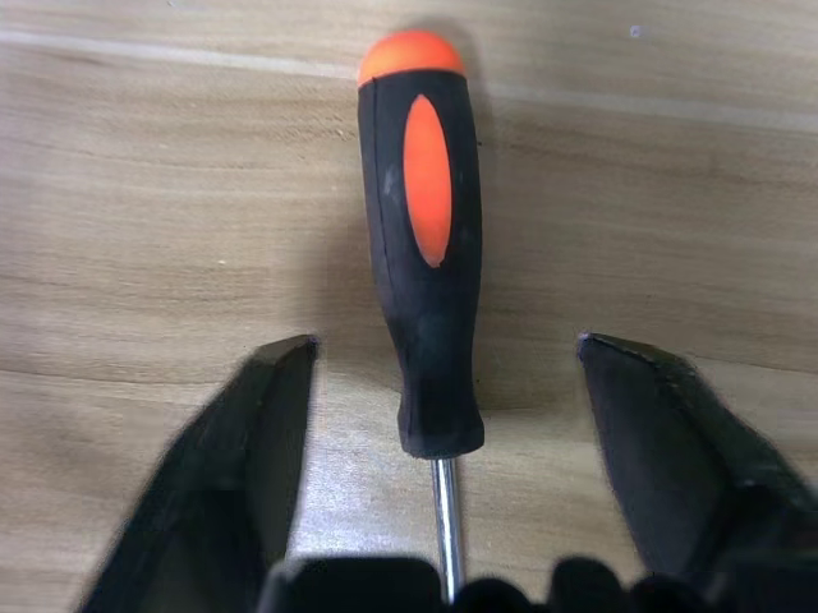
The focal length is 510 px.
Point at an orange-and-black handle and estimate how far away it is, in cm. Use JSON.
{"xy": [430, 257], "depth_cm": 10.3}
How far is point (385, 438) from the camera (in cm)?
12.4
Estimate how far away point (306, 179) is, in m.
0.123
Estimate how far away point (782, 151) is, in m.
0.125
